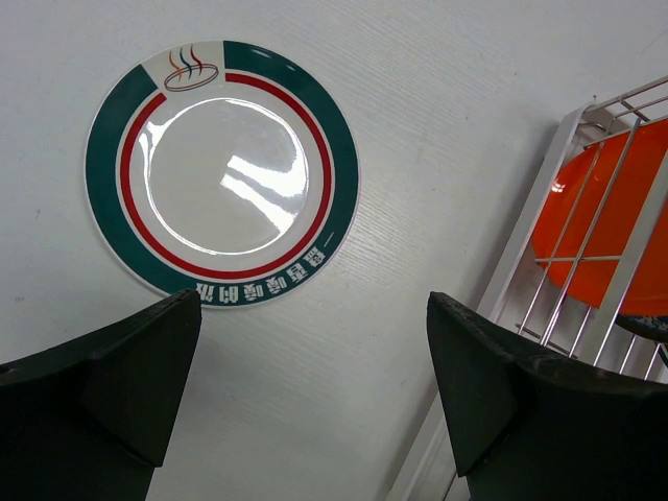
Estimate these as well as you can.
Query: In this picture, how far from the camera is the dish rack near (x=520, y=300)? I need it in metres. No need to be exact.
Result: The camera is 0.36 m from the dish rack near (x=520, y=300).
Query: Before the grasp: does the white plate near (x=223, y=174) fit within a 0.5 m grip aperture?
Result: yes
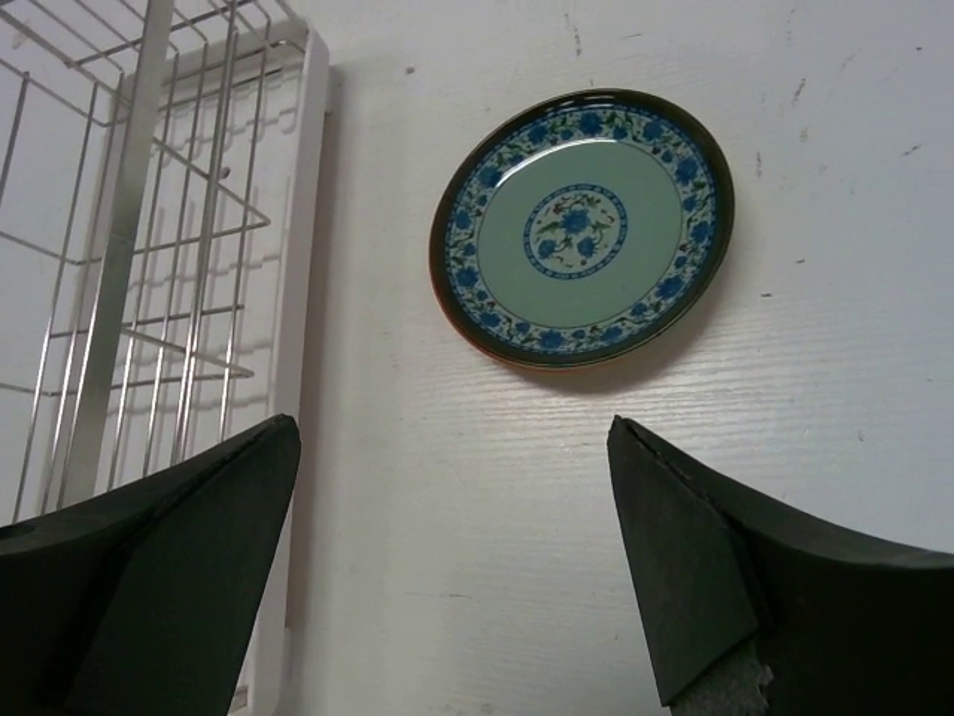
Query: In this picture, how far from the camera is the teal plate near (x=582, y=231)? I need it in metres. No need to be exact.
Result: The camera is 0.30 m from the teal plate near (x=582, y=231).
Query: Before the grasp: does the teal plate near (x=582, y=231) fit within a 0.3 m grip aperture?
Result: yes
